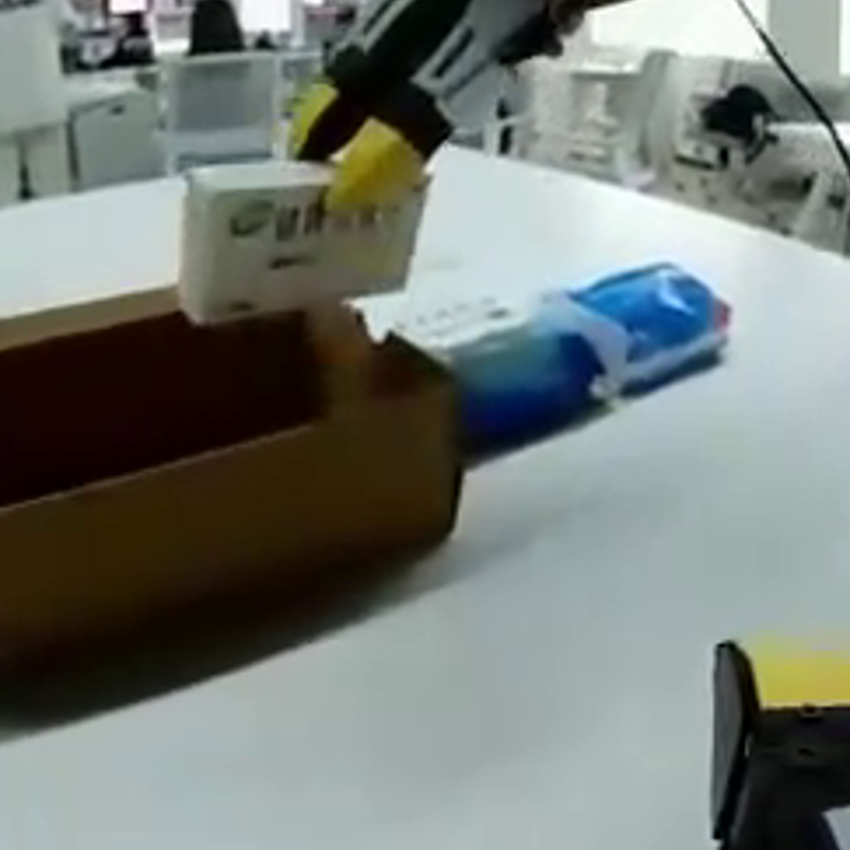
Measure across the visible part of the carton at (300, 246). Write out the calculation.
Actual span ~ 6.4 cm
Endpoints: (300, 162), (300, 306)
Span in the image = 306 - 162 = 144 px
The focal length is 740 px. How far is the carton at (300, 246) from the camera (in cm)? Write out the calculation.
Distance from the camera = focal length * actual span / span in the image = 740 * 6.4 / 144 = 32.9 cm
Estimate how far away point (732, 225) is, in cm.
91.0
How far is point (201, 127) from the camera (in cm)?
279.9
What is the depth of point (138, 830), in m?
0.21
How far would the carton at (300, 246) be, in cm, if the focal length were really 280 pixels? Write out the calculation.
Distance from the camera = focal length * actual span / span in the image = 280 * 6.4 / 144 = 12.4 cm
